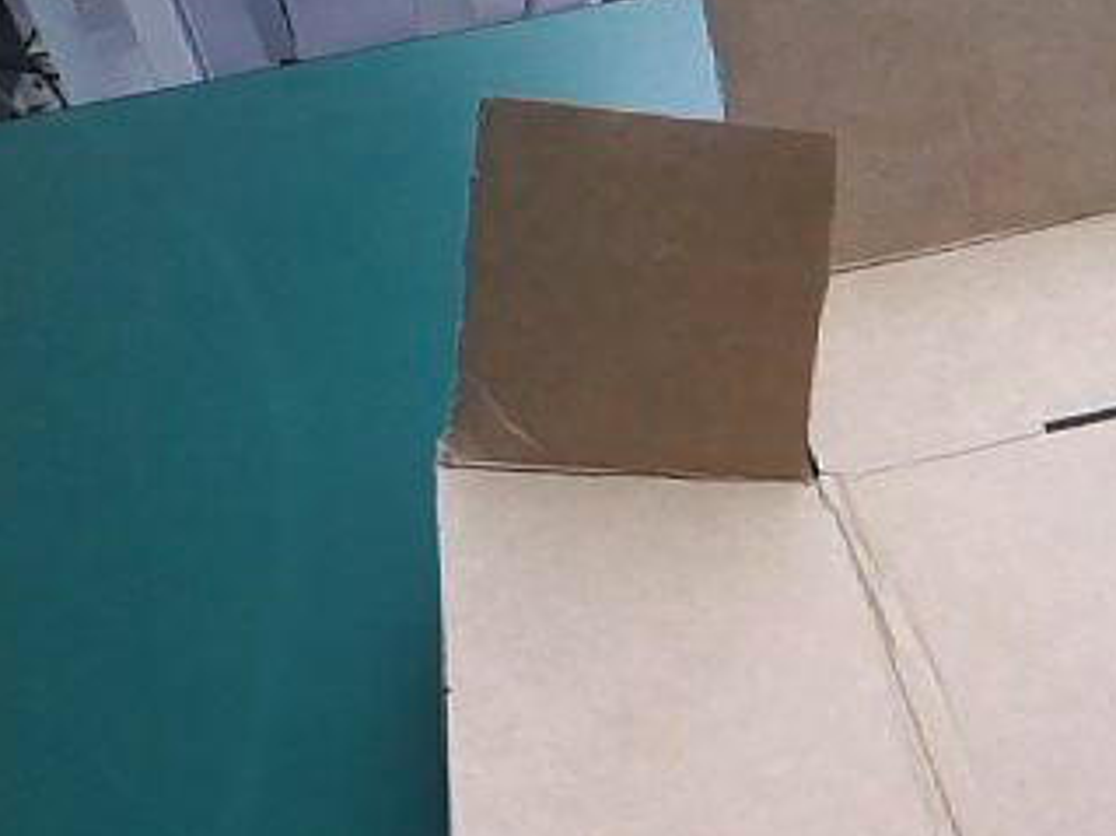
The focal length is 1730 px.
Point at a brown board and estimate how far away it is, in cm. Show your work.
Position in the image: (648, 257)
Endpoints: (626, 470), (665, 119)
Size in the image = sqrt((665 - 626)**2 + (470 - 119)**2) = 353 px
Physical size ~ 8.6 cm
Depth = focal length * physical size / size in the image = 1730 * 8.6 / 353 = 42.1 cm
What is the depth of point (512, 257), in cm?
40.9
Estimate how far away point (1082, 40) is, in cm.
50.8
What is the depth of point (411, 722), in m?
0.406
